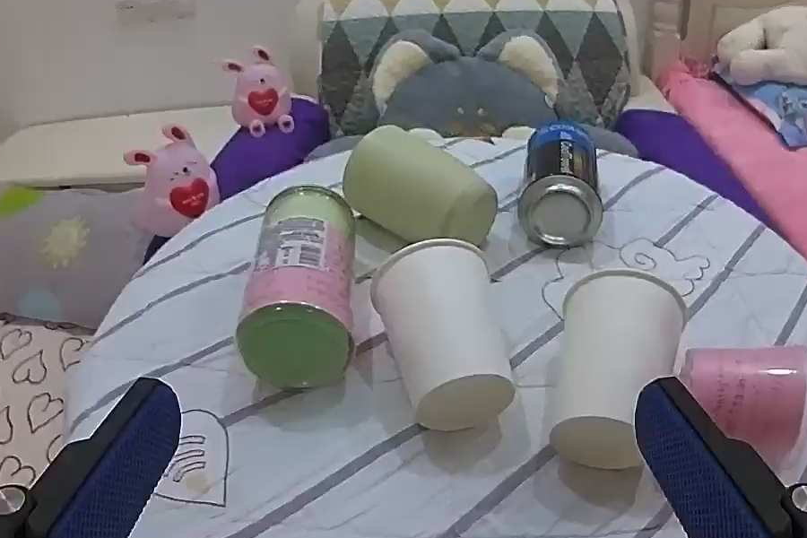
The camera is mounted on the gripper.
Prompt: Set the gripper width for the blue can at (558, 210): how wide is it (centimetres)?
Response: 5.4 centimetres

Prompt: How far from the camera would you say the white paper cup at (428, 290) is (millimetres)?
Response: 292 millimetres

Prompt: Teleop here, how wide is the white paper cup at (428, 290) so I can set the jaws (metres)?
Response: 0.056 metres

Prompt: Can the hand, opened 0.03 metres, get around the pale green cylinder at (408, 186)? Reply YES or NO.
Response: NO

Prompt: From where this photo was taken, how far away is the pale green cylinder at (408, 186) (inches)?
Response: 15.8 inches

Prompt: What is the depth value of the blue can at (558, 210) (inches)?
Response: 15.6 inches

